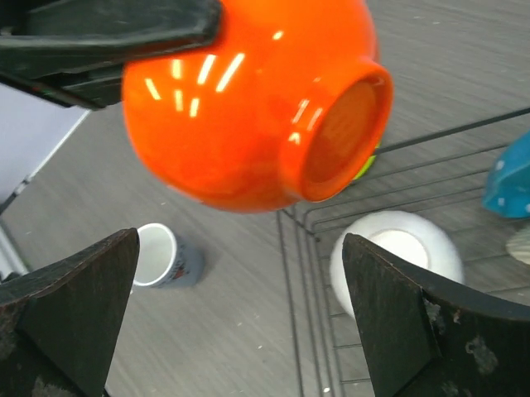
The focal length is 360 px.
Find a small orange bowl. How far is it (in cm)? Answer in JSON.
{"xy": [258, 109], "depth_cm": 11.0}
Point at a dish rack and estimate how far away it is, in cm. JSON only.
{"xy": [431, 188], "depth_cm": 39.0}
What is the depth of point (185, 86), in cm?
11.0
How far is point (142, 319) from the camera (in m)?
0.460
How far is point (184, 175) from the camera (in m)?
0.131
